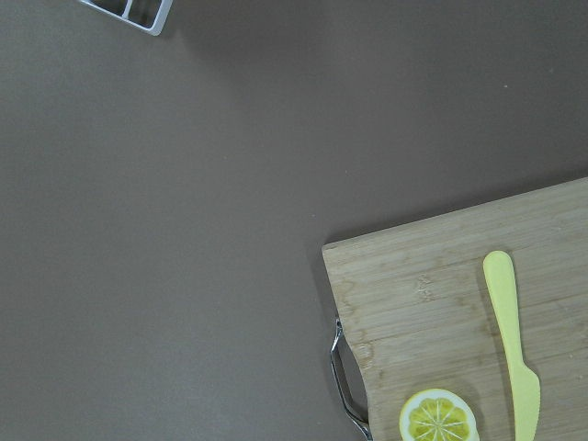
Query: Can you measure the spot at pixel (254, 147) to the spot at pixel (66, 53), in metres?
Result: approx 0.174 m
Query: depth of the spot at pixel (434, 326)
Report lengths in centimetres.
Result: The camera is 34.1 cm from the spot at pixel (434, 326).
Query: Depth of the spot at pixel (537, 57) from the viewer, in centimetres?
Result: Estimated at 32.6 cm.
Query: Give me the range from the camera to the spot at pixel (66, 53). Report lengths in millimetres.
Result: That's 352 mm.
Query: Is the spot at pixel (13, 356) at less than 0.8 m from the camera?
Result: Yes.
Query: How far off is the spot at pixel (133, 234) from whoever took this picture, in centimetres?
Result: Looks like 36.6 cm.
